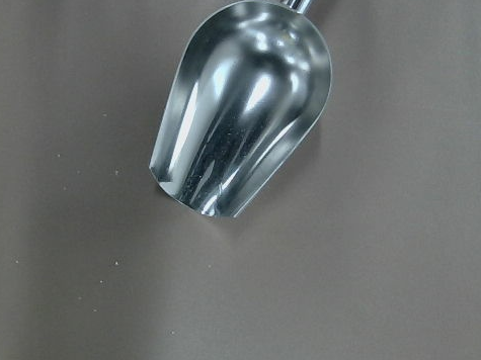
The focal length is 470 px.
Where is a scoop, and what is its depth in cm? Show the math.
Pixel: (250, 89)
Opposite edges: (199, 26), (330, 73)
Size in the image = √((330 - 199)² + (73 - 26)²) = 139 px
True size ≈ 8.8 cm
Distance from the camera = focal length × true size / size in the image = 470 × 8.8 / 139 = 29.8 cm
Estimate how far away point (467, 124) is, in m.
0.328
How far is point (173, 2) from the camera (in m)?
0.342
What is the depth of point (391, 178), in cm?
32.6
